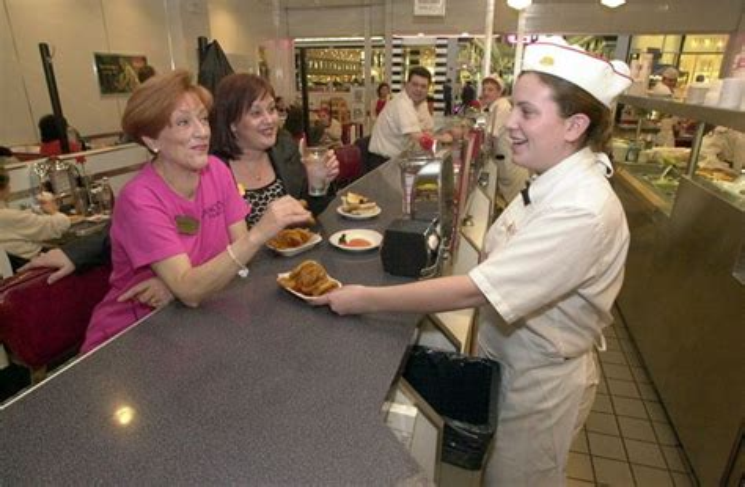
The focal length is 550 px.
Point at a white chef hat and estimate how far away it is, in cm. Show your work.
Position in the image: (579, 68)
Endpoints: (525, 47), (627, 87)
Span in pixels = sqrt((627 - 525)^2 + (87 - 47)^2) = 110 px
Actual span ≈ 25.6 cm
Distance = focal length * actual span / span in pixels = 550 * 25.6 / 110 = 128.0 cm
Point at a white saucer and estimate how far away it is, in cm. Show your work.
Position in the image: (357, 234)
Endpoints: (329, 239), (382, 238)
Span in pixels = sqrt((382 - 329)^2 + (239 - 238)^2) = 53 px
Actual span ≈ 17.8 cm
Distance = focal length * actual span / span in pixels = 550 * 17.8 / 53 = 184.7 cm
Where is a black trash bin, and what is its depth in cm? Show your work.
Position in the image: (458, 401)
Endpoints: (437, 351), (483, 462)
Span in pixels = sqrt((483 - 437)^2 + (462 - 351)^2) = 120 px
Actual span ≈ 33.9 cm
Distance = focal length * actual span / span in pixels = 550 * 33.9 / 120 = 155.4 cm
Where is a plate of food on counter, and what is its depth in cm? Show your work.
Position in the image: (307, 281)
Endpoints: (277, 280), (340, 283)
Span in pixels = sqrt((340 - 277)^2 + (283 - 280)^2) = 63 px
Actual span ≈ 16.6 cm
Distance = focal length * actual span / span in pixels = 550 * 16.6 / 63 = 144.9 cm
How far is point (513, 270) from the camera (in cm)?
124.4
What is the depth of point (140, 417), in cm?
104.0
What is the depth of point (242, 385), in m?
1.110
